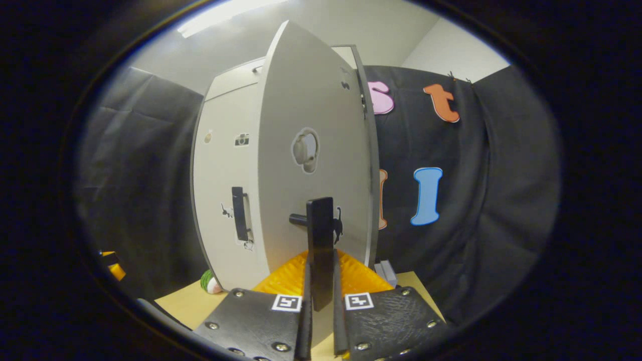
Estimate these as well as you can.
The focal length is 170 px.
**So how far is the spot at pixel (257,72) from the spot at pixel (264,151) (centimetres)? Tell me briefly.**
Estimated: 45.9 cm.

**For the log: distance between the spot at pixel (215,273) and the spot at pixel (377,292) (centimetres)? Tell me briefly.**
Approximately 62.0 cm.

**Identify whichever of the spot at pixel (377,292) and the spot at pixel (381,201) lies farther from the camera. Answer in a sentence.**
My answer is the spot at pixel (381,201).

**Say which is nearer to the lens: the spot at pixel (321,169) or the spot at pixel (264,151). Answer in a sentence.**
That would be the spot at pixel (264,151).

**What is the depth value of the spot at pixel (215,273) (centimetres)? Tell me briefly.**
Depth: 40.4 cm.

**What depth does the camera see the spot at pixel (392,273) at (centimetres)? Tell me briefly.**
43.7 cm, roughly.

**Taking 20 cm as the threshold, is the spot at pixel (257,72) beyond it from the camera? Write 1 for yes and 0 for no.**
1

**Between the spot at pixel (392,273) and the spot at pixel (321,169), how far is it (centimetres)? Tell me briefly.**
51.7 cm

